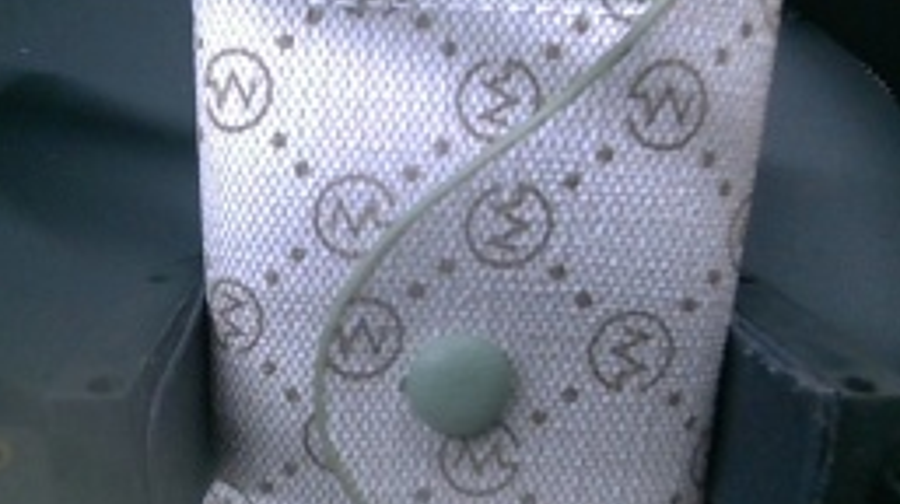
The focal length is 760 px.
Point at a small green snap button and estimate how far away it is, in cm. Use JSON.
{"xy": [460, 379], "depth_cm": 7.7}
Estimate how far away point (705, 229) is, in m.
0.07
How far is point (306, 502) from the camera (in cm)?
8.3
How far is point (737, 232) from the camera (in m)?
0.08
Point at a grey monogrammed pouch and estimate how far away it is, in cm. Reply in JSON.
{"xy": [481, 124], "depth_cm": 7.3}
